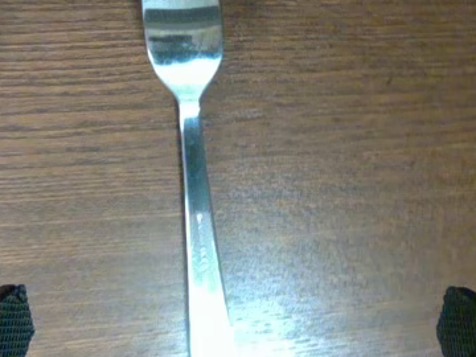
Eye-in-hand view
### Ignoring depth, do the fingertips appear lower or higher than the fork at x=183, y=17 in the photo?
lower

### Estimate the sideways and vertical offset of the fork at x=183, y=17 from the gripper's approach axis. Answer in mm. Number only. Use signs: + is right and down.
(-16, -52)

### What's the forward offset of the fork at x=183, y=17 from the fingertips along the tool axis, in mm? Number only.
75

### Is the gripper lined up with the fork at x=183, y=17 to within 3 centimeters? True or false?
false

